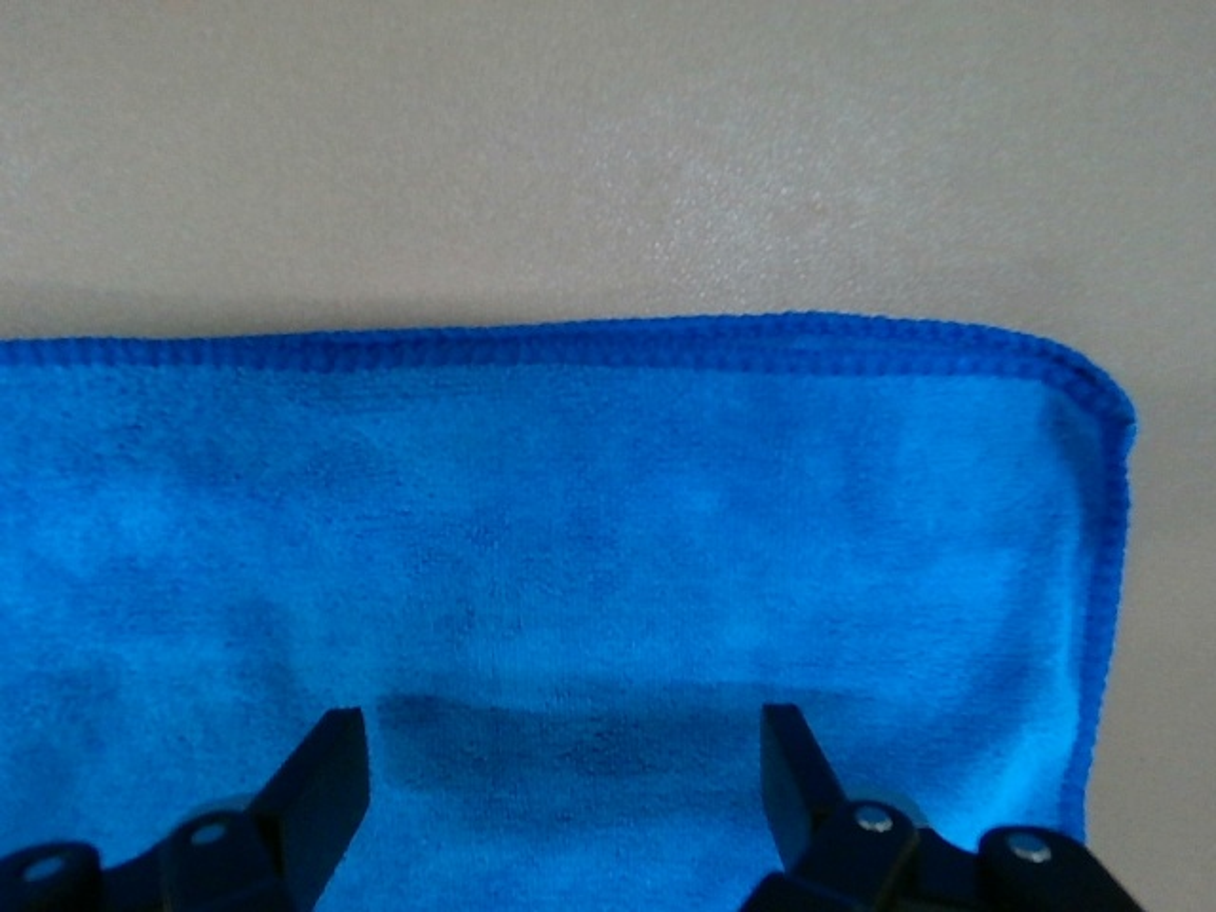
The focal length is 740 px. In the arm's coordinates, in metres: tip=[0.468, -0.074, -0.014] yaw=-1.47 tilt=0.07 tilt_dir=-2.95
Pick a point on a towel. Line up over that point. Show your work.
Towel: pixel (555, 546)
Where the gripper would land: (564, 726)
Offset right in the picture ≈ -0.001 m
Offset up in the picture ≈ 0.044 m
Picture right, in the arm's axes = (cos(yaw), sin(yaw)) = (cos(-1.47), sin(-1.47)) = (0.101, -0.995)
Picture up, in the arm's axes = (-sin(yaw), cos(yaw)) = (0.995, 0.101)
Move = offset right · picture right + offset up · picture up = -0.001 · (0.101, -0.995) + 0.044 · (0.995, 0.101) = (0.044, 0.005) m
Target = tip + move = (0.468, -0.074) + (0.044, 0.005) = (0.512, -0.069) m
Distance to move = √(0.044² + 0.005²) = 0.044 m
Lined up before the move (within 0.02 m)? 0.044 ≥ 0.02, so no
